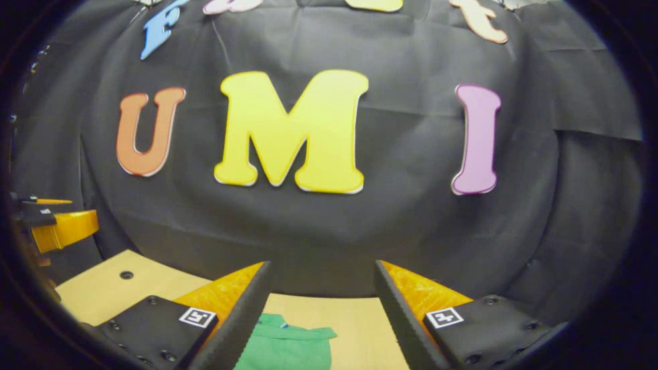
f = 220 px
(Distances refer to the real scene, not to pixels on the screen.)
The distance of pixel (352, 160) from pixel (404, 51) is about 36 cm.
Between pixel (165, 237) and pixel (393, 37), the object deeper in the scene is pixel (165, 237).
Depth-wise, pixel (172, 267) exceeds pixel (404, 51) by 9 cm.
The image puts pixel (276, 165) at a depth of 46 cm.
